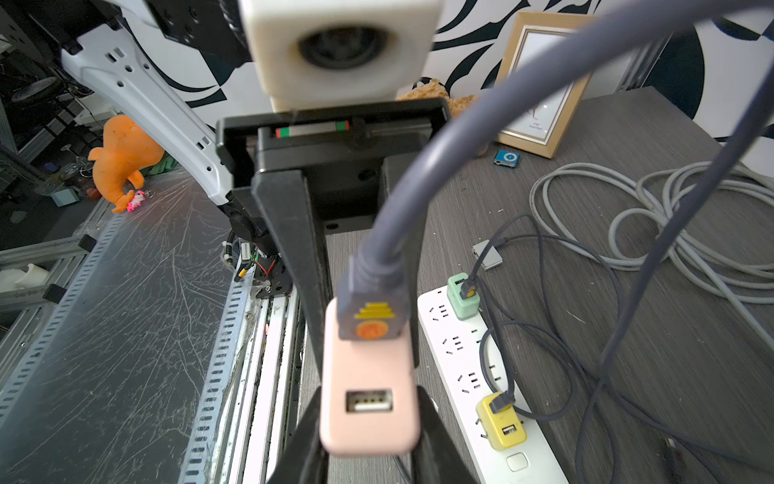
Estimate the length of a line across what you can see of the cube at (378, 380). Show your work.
Real size ~ 2.5 cm
Edges: (321, 375), (415, 384)
Size in the image = sqrt((415 - 321)**2 + (384 - 375)**2) = 94 px
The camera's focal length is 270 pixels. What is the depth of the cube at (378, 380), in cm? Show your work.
Distance from the camera = focal length * real size / size in the image = 270 * 2.5 / 94 = 7.2 cm
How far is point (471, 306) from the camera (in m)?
0.323
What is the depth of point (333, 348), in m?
0.074
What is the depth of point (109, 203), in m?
0.708
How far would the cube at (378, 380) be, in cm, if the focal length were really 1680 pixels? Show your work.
Distance from the camera = focal length * real size / size in the image = 1680 * 2.5 / 94 = 44.7 cm
